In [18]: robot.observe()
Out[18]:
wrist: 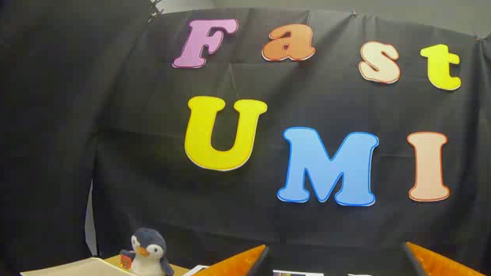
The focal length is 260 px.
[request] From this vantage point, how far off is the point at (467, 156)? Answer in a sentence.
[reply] The camera's distance to the point at (467, 156) comes out to 755 millimetres.
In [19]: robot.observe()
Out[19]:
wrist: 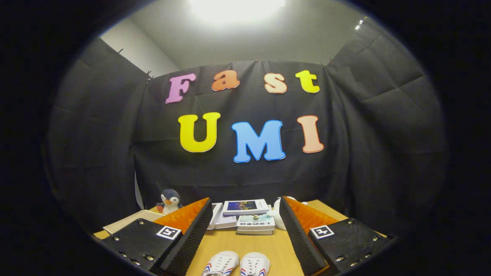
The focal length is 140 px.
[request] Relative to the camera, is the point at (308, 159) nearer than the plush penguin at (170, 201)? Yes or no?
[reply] no
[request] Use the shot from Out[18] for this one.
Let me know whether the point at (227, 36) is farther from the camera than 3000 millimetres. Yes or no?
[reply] no
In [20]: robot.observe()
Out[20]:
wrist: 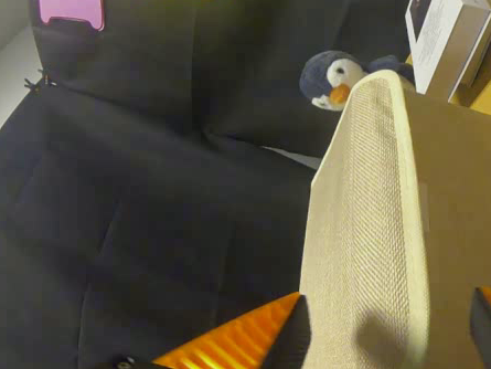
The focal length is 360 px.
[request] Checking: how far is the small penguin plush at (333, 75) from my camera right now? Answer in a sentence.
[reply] The depth of the small penguin plush at (333, 75) is 503 millimetres.
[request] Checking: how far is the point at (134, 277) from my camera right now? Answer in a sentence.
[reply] The point at (134, 277) sits 929 millimetres from the camera.
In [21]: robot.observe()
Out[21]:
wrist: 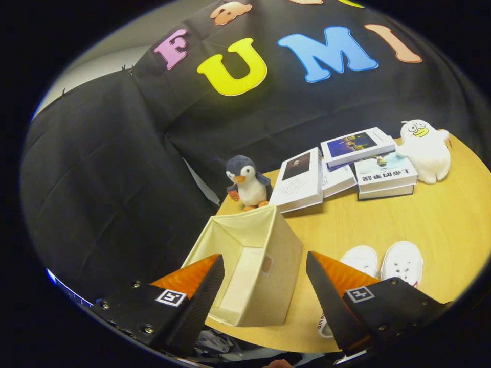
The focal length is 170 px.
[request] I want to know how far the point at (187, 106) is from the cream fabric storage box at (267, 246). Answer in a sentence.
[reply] The distance of the point at (187, 106) from the cream fabric storage box at (267, 246) is about 933 millimetres.
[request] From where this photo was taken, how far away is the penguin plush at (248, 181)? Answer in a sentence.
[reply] From the viewpoint of this photo, the penguin plush at (248, 181) is 572 millimetres away.
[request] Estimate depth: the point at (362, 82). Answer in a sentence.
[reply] The distance between the lens and the point at (362, 82) is 439 millimetres.
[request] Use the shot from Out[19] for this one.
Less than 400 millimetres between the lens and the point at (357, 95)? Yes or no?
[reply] no
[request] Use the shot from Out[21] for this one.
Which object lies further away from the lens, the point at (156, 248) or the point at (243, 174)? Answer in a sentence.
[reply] Checking the point at (156, 248) against the point at (243, 174), the farther from the camera turns out to be the point at (156, 248).
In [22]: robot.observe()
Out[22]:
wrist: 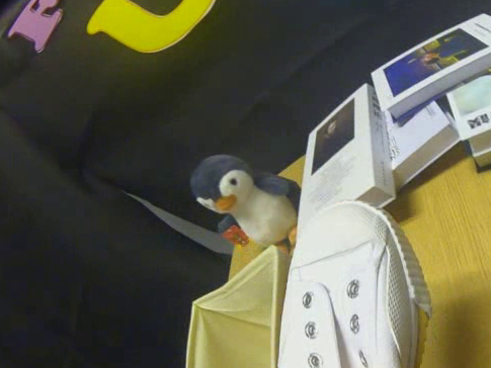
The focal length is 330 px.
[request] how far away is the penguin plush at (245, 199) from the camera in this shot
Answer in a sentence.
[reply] Looking through the camera, the penguin plush at (245, 199) is about 555 millimetres away.
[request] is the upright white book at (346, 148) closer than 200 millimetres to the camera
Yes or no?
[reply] no
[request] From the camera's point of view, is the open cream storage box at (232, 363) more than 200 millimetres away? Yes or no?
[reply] yes
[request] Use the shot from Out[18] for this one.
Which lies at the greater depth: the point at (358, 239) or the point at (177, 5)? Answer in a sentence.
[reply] Between the point at (358, 239) and the point at (177, 5), the greater distance from the camera belongs to the point at (177, 5).
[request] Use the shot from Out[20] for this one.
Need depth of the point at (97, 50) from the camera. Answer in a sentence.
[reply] The point at (97, 50) has a depth from the camera of 1084 millimetres.
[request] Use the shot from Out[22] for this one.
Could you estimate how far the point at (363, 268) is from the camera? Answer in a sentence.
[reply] The estimated depth of the point at (363, 268) from the camera is 129 millimetres.
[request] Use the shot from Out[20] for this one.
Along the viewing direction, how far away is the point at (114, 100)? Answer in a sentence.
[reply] The point at (114, 100) lies at roughly 1263 millimetres from the camera.
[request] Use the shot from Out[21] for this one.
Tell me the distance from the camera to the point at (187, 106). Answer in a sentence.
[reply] The camera sees the point at (187, 106) at a depth of 831 millimetres.
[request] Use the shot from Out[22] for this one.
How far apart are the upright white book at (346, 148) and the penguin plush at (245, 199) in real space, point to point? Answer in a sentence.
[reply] The real-world distance between the upright white book at (346, 148) and the penguin plush at (245, 199) is approximately 190 millimetres.
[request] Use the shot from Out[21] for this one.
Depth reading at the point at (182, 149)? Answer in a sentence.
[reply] The camera depth at the point at (182, 149) is 1054 millimetres.
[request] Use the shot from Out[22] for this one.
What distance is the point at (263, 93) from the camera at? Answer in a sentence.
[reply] Relative to the camera, the point at (263, 93) sits at a depth of 797 millimetres.
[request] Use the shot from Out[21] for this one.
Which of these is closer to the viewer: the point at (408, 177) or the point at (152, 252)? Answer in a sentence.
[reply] Between the point at (408, 177) and the point at (152, 252), the lens is nearest to the point at (408, 177).
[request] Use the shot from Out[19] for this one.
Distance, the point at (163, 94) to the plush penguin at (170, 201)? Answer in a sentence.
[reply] The distance of the point at (163, 94) from the plush penguin at (170, 201) is about 1055 millimetres.
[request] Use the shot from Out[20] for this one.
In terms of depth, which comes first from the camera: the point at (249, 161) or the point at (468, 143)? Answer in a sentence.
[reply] Comparing the point at (249, 161) and the point at (468, 143), the smaller distance from the camera belongs to the point at (468, 143).
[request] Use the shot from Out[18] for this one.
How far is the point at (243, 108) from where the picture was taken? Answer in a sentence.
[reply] The range from the camera to the point at (243, 108) is 1058 millimetres.
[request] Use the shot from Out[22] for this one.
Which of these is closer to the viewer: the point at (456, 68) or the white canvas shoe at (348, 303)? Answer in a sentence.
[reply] Between the white canvas shoe at (348, 303) and the point at (456, 68), the nearer to the camera turns out to be the white canvas shoe at (348, 303).
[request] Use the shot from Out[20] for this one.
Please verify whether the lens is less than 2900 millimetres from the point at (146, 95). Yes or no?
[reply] yes
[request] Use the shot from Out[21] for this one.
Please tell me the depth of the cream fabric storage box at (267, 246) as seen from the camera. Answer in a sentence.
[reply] Seen from the camera, the cream fabric storage box at (267, 246) lies at a depth of 247 millimetres.
